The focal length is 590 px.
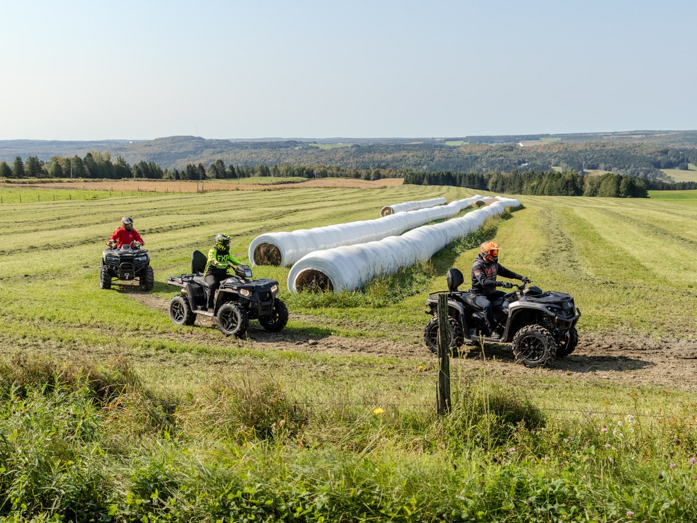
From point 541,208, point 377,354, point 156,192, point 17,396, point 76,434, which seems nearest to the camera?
point 76,434

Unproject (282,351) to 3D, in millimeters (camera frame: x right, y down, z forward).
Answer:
(-1304, 1774, 11576)

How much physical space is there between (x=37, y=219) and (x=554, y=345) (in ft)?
132

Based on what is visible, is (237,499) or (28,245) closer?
(237,499)

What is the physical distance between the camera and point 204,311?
13.3 m

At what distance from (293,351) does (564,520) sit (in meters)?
7.41

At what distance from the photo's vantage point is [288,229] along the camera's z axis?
120 ft

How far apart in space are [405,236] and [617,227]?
21.3 metres

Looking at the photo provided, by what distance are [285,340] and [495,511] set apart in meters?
8.25

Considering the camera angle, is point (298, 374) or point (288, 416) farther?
point (298, 374)

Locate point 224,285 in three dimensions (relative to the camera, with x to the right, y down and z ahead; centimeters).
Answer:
(-273, 53, 1281)

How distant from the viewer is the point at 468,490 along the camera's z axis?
4902 millimetres

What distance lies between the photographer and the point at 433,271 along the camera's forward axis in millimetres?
21898

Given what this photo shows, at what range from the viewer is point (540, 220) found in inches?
1742

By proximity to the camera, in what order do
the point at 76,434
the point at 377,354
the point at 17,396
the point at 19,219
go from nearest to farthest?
the point at 76,434 → the point at 17,396 → the point at 377,354 → the point at 19,219

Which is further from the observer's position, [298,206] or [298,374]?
[298,206]

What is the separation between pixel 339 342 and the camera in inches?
492

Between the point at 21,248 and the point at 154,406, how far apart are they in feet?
78.9

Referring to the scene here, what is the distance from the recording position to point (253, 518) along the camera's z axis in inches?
189

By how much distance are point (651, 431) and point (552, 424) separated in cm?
94

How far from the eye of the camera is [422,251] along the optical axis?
23.1 m

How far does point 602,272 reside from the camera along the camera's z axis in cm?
2192

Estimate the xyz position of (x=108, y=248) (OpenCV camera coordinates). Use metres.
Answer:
(-7.71, -0.43, 18.64)
